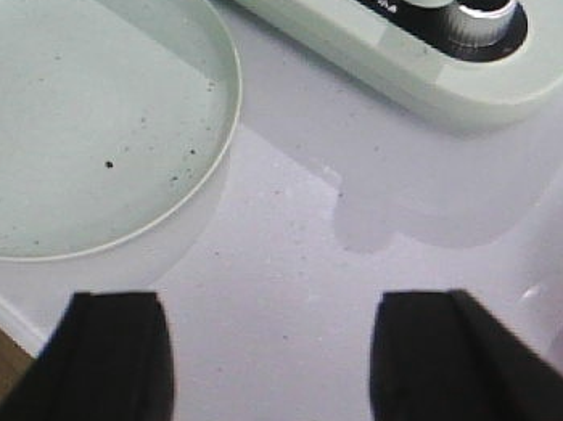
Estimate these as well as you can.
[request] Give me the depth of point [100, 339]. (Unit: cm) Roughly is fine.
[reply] It's roughly 11cm from the lens.
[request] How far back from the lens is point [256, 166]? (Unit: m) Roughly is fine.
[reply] That's 0.39m.
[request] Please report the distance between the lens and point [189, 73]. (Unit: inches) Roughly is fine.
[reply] That's 16in.
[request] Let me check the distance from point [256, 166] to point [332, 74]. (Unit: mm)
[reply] I'd say 69mm.
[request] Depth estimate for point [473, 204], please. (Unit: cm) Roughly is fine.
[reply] The depth is 39cm.
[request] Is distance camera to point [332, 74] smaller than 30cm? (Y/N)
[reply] N.
